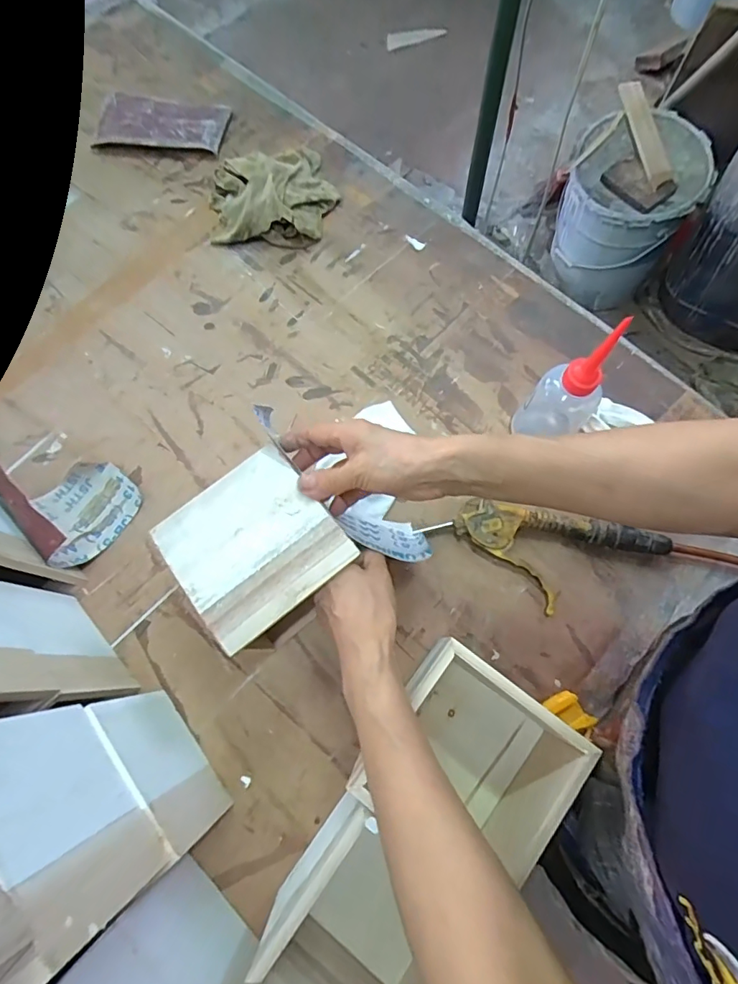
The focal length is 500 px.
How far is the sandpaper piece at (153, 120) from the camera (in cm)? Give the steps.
Edge pixels: (99, 119), (227, 127)
Physical size ~ 17.4 cm
Size in the image = sqrt((227 - 99)**2 + (127 - 119)**2) = 128 px
Distance = focal length * physical size / size in the image = 500 * 17.4 / 128 = 68.0 cm
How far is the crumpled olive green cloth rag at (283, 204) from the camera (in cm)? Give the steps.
Edge pixels: (212, 198), (340, 198)
Physical size ~ 15.8 cm
Size in the image = 340 - 212 = 128 px
Distance = focal length * physical size / size in the image = 500 * 15.8 / 128 = 61.7 cm
